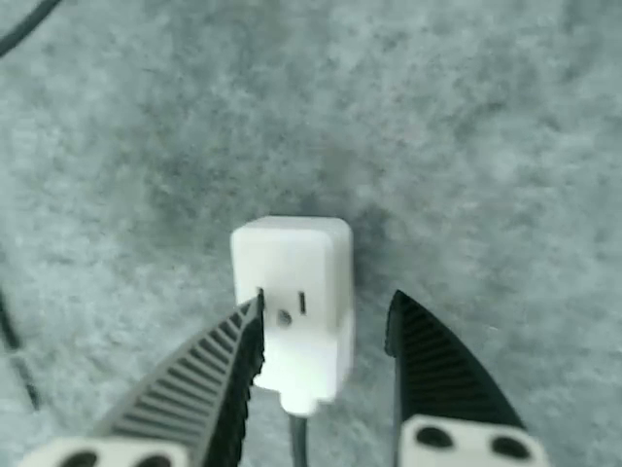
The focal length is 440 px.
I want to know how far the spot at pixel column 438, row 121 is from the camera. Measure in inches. 4.7 inches
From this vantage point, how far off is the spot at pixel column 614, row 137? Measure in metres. 0.116 metres
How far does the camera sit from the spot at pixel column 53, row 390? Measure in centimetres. 16.0 centimetres
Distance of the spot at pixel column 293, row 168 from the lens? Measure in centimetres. 12.9 centimetres
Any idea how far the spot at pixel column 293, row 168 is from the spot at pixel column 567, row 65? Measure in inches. 3.0 inches
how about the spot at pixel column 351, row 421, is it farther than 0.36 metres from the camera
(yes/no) no
